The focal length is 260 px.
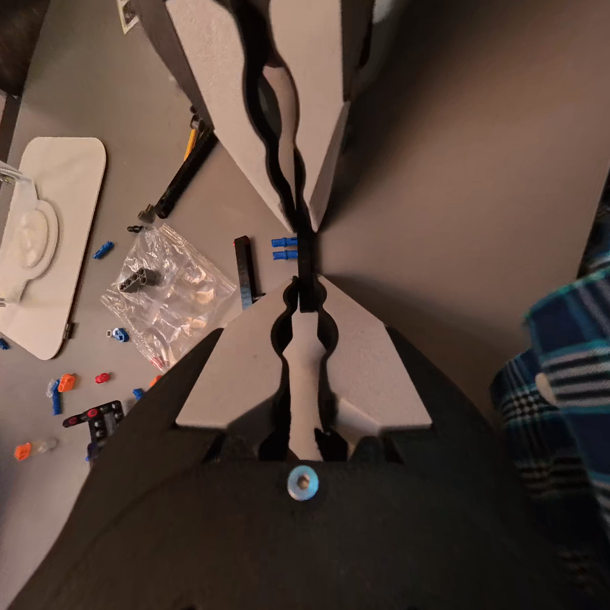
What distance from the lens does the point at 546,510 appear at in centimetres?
7.2

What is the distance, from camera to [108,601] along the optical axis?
1.44 inches

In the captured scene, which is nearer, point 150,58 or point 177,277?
point 177,277

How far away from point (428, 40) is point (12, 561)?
1.805 ft

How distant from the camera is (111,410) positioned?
0.649ft

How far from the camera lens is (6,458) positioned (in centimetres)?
27.5

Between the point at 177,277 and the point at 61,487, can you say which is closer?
the point at 177,277

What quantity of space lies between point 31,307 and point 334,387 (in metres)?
0.360

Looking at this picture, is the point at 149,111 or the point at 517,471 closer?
the point at 517,471

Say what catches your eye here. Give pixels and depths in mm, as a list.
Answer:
- white board [56, 244]: 258 mm

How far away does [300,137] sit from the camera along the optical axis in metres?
0.114

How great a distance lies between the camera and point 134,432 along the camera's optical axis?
0.062 meters

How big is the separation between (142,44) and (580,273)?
0.375 metres

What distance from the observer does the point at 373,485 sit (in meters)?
0.049

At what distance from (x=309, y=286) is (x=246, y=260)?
4.8 centimetres

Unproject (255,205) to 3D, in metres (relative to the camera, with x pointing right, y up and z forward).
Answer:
(-0.034, 0.069, 0.176)

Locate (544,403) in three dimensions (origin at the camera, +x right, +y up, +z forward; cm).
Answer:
(7.2, -3.0, 7.7)

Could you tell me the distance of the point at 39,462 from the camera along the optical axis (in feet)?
0.824
